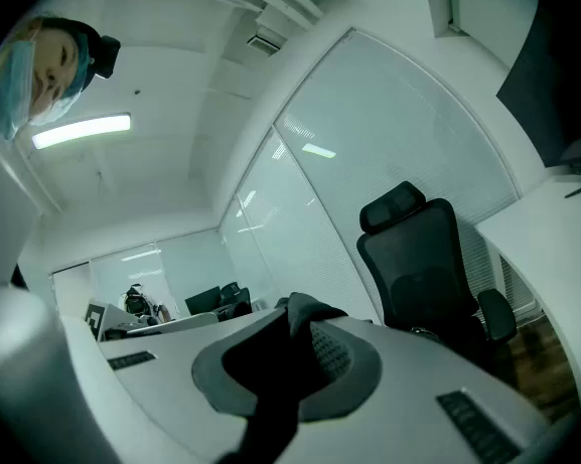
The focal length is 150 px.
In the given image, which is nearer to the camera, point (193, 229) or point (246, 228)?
point (246, 228)

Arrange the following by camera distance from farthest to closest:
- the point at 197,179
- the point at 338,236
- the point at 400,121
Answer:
the point at 197,179
the point at 338,236
the point at 400,121

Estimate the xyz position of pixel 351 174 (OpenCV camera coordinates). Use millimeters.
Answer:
(440, -411, 1007)

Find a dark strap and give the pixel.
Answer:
(303,315)

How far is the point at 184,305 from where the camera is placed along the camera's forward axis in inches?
87.12

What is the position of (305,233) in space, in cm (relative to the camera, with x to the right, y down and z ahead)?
(14.3, 1.0, 142.7)

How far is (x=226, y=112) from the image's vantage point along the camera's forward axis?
1.90 meters

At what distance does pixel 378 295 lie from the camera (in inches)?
40.87

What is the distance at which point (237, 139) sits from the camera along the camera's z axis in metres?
1.90

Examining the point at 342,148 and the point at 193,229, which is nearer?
the point at 342,148

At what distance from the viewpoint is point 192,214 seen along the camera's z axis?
9.527ft

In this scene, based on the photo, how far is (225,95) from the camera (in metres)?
1.72

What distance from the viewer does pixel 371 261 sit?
0.82 metres

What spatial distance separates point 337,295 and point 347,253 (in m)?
0.44

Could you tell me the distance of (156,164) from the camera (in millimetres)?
2289

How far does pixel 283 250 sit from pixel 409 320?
1.34m

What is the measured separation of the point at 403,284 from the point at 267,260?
5.270 ft

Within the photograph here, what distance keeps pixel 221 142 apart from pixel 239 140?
0.63 metres
